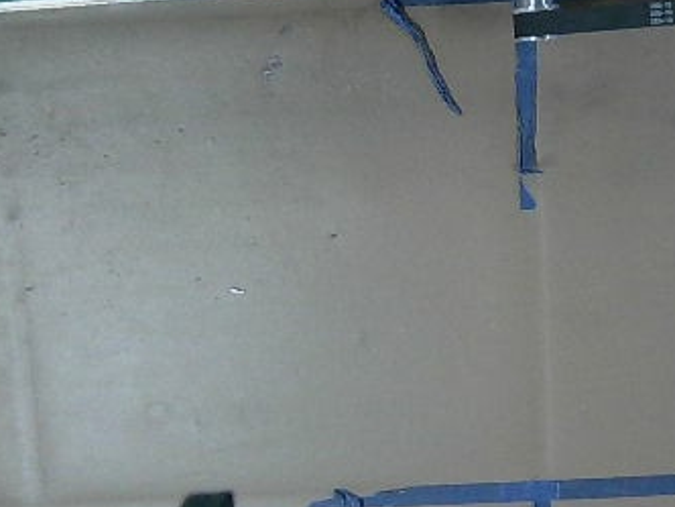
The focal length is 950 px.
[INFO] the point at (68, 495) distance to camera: 19.5in
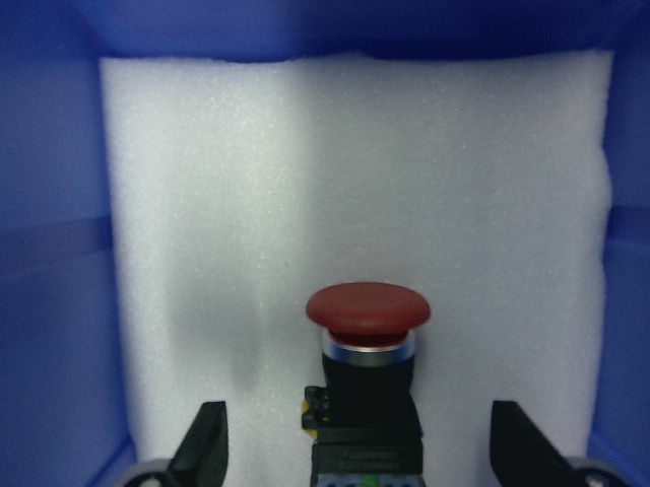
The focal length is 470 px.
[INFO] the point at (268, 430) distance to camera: 6.9in
